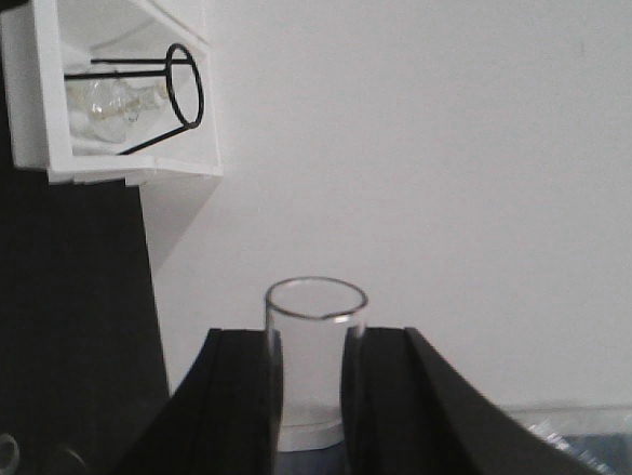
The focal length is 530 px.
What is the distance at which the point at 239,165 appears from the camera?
646mm

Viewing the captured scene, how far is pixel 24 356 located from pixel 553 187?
0.564 m

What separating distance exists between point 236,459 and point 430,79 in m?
0.592

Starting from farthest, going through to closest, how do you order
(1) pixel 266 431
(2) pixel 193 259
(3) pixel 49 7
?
1. (2) pixel 193 259
2. (3) pixel 49 7
3. (1) pixel 266 431

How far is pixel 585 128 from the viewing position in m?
0.595

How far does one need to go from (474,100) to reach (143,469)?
0.600m

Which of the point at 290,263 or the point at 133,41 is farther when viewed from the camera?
the point at 290,263

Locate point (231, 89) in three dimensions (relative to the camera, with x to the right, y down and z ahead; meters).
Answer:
(-0.101, -0.178, 0.640)

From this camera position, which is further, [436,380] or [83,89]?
[83,89]

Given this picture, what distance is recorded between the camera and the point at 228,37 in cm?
63.6

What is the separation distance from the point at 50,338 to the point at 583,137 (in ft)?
1.933

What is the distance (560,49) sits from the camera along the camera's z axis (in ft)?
1.941

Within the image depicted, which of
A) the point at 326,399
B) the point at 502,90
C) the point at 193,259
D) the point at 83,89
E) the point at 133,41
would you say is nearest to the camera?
the point at 326,399

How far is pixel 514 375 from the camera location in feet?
2.056

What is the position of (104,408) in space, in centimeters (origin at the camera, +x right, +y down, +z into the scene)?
(-22.4, 18.0, 57.3)

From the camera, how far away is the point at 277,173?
2.103 ft

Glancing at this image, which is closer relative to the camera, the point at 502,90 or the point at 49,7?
the point at 49,7

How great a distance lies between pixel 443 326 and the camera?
2.072ft

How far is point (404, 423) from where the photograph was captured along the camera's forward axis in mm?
87

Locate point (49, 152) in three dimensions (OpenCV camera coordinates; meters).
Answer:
(-0.212, -0.068, 0.425)

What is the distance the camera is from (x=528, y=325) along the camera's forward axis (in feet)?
2.036

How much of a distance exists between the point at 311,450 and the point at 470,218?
1.771 feet

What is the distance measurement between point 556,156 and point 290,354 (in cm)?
57.5
